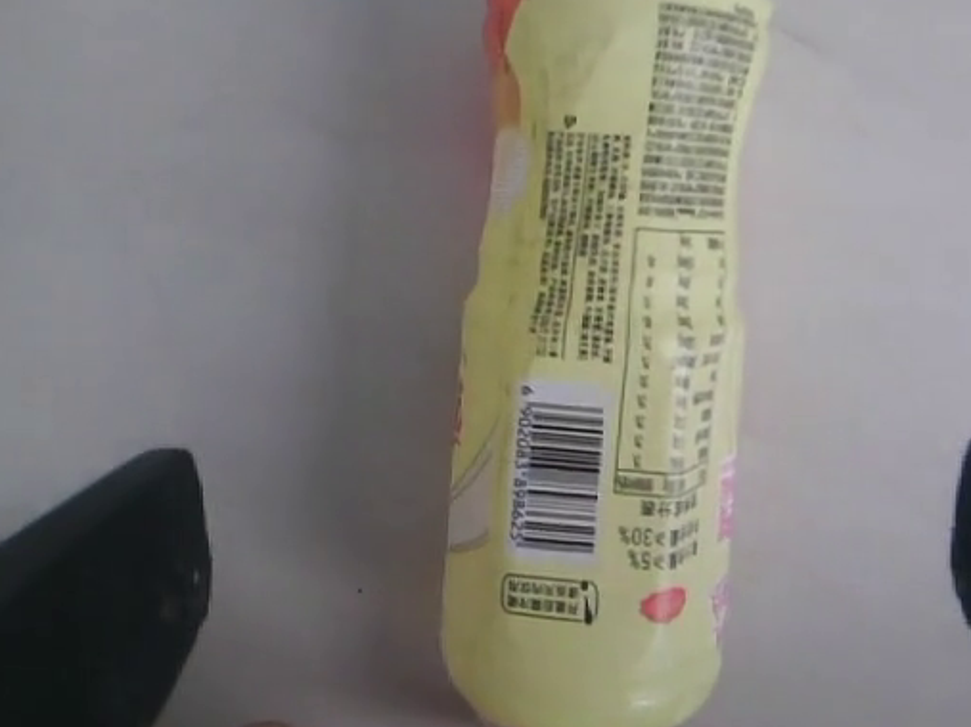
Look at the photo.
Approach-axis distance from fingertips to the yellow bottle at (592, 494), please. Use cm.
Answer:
5.8
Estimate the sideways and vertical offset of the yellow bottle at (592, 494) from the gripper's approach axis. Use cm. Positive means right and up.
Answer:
(0.4, -3.8)
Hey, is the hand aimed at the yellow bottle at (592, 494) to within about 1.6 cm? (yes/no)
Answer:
no
